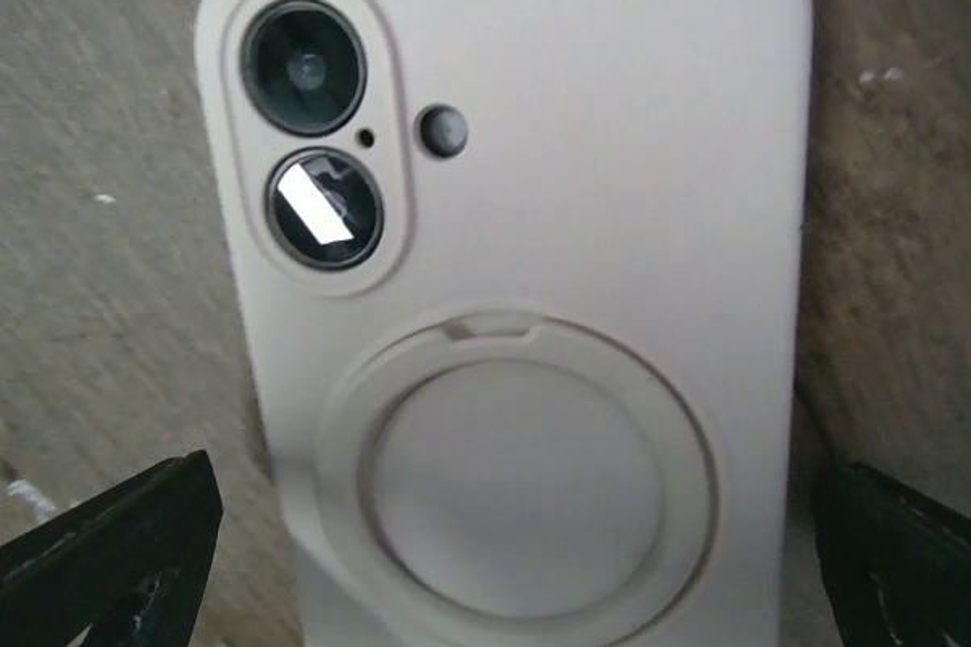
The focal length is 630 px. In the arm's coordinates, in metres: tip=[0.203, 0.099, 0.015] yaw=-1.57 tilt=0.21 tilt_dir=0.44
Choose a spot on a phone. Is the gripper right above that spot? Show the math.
Phone: pixel (507, 136)
Going straight down, the gripper lands at: (523, 501)
Gap right in the image ≈ -0.002 m
Gap up in the image ≈ 0.054 m
Image right, in the arm's axes = (cos(yaw), sin(yaw)) = (cos(-1.57), sin(-1.57)) = (0.001, -1.000)
Image up, in the arm's axes = (-sin(yaw), cos(yaw)) = (1.000, 0.001)
Move = gap right × image right + gap up × image up = -0.002 × (0.001, -1.000) + 0.054 × (1.000, 0.001) = (0.054, 0.002) m
Goal = tip + move = (0.203, 0.099) + (0.054, 0.002) = (0.257, 0.101) m
Distance to move = √(0.054² + 0.002²) = 0.054 m
Lined up (within 0.02 m)? 0.054 ≥ 0.02, so no
